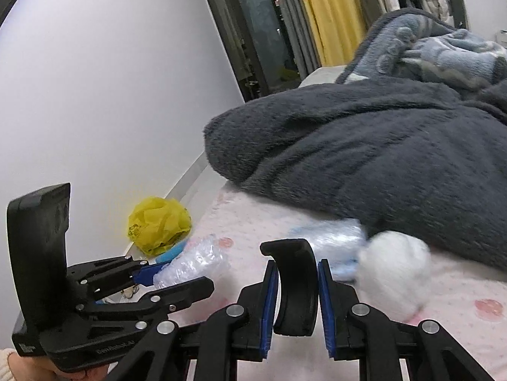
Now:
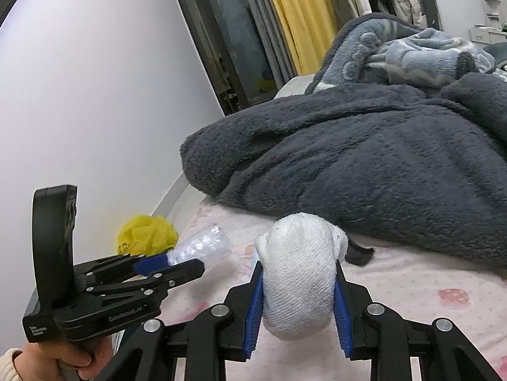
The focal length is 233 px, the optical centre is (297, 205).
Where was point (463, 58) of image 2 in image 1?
[500, 63]
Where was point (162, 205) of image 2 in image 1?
[176, 188]
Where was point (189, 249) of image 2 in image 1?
moved
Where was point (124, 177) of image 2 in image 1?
[139, 158]
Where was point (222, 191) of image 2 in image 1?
[248, 177]
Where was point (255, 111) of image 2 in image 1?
[289, 96]
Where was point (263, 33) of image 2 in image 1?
[288, 22]
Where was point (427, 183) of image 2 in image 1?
[474, 188]
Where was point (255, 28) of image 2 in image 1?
[279, 17]
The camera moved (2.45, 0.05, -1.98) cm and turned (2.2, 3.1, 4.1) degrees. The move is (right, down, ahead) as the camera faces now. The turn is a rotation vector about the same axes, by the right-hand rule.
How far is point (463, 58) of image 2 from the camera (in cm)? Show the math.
In image 1: (500, 63)
Lens distortion: too large to triangulate
Estimated depth ≈ 28.2 cm
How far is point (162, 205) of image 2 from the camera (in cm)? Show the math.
In image 1: (176, 188)
Lens distortion: too large to triangulate
Estimated depth ≈ 131.8 cm
